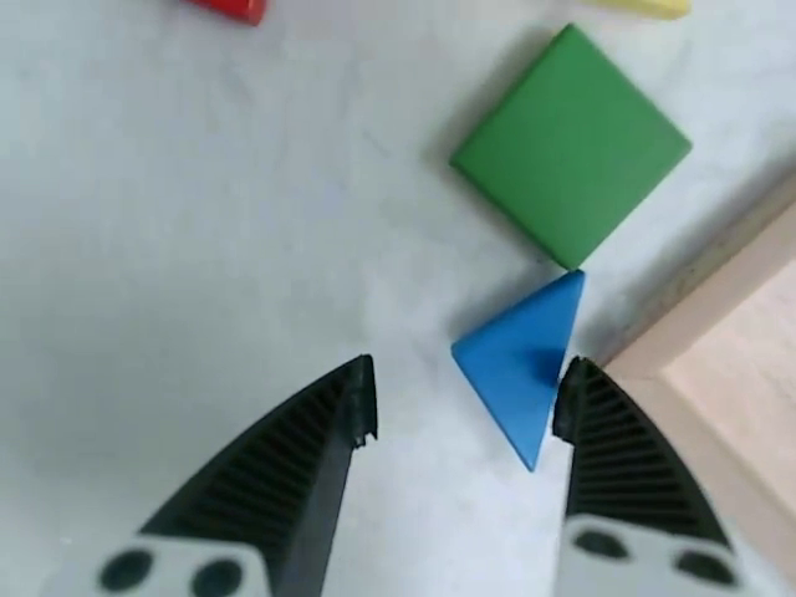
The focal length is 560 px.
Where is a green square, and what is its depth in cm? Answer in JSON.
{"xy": [571, 146], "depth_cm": 11.8}
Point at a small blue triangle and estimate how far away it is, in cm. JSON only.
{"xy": [522, 367], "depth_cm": 13.0}
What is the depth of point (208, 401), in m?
0.137
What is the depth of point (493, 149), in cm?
11.8
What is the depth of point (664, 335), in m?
0.136
